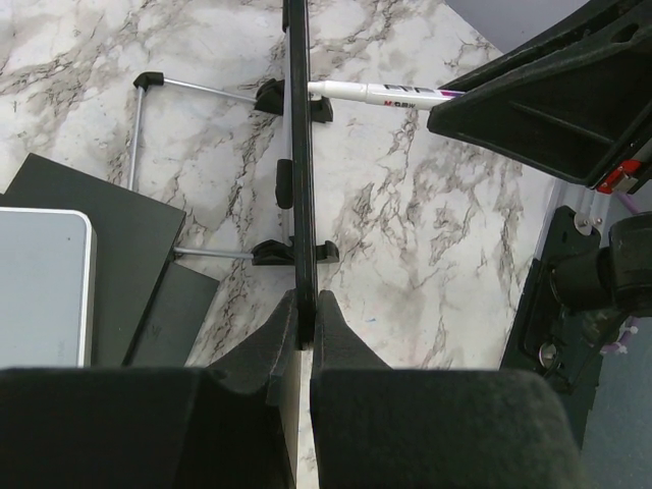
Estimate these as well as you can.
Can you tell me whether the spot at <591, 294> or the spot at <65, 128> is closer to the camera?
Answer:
the spot at <65, 128>
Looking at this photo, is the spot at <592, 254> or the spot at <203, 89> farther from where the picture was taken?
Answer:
the spot at <592, 254>
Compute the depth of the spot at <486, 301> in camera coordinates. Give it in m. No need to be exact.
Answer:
0.41 m
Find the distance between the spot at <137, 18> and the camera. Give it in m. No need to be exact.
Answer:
0.35 m
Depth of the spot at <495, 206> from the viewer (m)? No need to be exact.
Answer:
0.45 m
